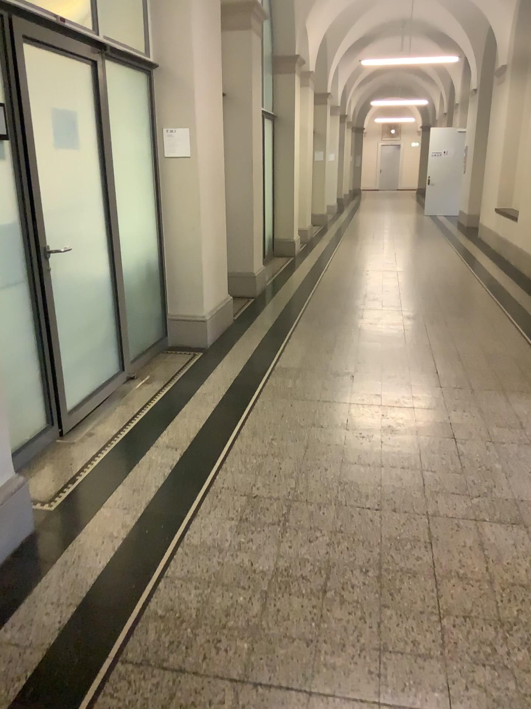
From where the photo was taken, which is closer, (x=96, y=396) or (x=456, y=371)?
(x=96, y=396)

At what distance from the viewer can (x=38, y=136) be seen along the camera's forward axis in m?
3.02

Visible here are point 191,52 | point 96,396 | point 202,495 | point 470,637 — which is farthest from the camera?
point 191,52

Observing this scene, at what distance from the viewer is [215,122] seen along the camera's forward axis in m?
4.61

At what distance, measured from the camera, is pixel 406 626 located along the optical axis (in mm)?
1977

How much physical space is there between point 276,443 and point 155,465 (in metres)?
0.68

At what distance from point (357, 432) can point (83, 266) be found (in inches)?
75.3

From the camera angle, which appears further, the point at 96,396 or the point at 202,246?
the point at 202,246

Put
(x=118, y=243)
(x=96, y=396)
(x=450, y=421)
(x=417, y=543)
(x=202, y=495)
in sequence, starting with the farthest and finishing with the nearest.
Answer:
(x=118, y=243) → (x=96, y=396) → (x=450, y=421) → (x=202, y=495) → (x=417, y=543)

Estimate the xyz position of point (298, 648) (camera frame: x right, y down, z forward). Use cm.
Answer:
(11, 97, 189)

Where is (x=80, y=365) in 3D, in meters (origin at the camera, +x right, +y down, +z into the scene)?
(-1.11, 0.11, 3.56)

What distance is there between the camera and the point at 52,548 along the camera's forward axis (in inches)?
93.5

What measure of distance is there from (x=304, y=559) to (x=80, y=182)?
97.4 inches

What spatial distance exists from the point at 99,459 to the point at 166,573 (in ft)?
3.39

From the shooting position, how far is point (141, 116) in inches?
178

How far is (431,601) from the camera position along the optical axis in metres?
2.09

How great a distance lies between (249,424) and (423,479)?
1104 mm

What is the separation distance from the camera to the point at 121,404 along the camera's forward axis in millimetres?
3846

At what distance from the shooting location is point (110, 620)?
6.58ft

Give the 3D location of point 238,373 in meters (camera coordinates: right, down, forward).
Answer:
(-0.20, 0.20, 4.34)

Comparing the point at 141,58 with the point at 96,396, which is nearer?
the point at 96,396

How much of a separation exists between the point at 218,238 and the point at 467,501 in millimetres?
3104

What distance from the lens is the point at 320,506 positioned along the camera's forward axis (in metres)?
2.67
